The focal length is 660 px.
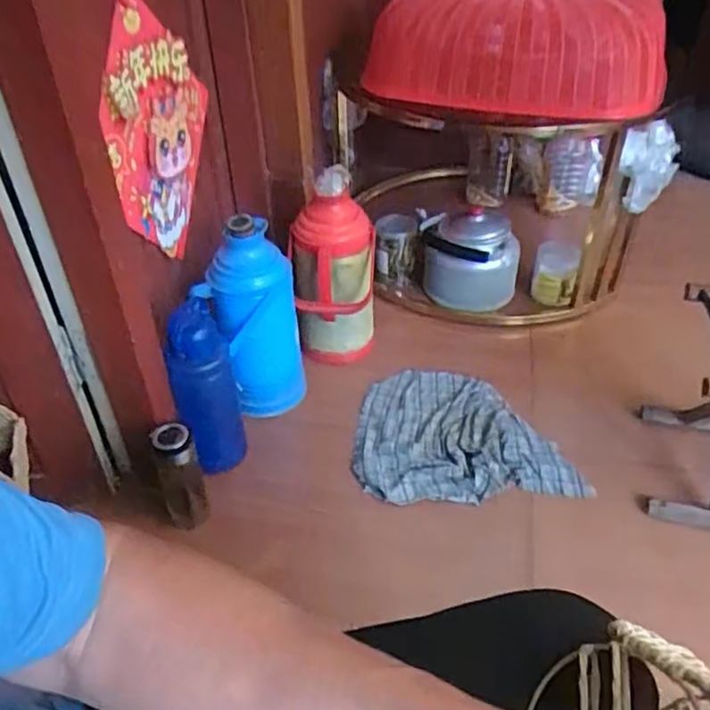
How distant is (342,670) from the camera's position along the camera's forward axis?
0.309m

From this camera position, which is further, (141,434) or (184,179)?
(184,179)

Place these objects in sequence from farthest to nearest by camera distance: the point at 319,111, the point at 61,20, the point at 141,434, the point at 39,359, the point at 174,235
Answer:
the point at 319,111
the point at 174,235
the point at 141,434
the point at 39,359
the point at 61,20

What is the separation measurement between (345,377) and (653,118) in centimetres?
75.6

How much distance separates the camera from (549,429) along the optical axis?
4.095ft

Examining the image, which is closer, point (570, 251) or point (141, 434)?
point (141, 434)

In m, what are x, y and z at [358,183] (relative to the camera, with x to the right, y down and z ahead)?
(0.009, -0.479, 1.842)

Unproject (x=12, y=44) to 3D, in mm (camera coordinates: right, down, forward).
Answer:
(-347, -315, 670)

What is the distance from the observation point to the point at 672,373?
1.571 metres

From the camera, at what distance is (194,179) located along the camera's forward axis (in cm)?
118.0

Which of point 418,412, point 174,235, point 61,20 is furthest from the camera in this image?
point 418,412

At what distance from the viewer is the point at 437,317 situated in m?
1.449

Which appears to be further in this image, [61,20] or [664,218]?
[664,218]

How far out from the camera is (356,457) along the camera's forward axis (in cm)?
114.6

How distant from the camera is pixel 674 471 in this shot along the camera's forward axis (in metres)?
1.111

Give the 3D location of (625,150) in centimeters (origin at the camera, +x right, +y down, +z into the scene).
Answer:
(52.6, -39.7, 128.2)

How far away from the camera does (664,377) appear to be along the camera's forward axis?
62.08 inches

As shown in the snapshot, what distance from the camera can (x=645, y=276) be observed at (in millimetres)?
1510

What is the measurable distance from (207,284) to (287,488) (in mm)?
371

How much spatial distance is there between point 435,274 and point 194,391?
62.1cm

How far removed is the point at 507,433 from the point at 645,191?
55.4cm

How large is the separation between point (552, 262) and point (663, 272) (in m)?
0.262

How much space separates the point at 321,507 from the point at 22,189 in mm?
649
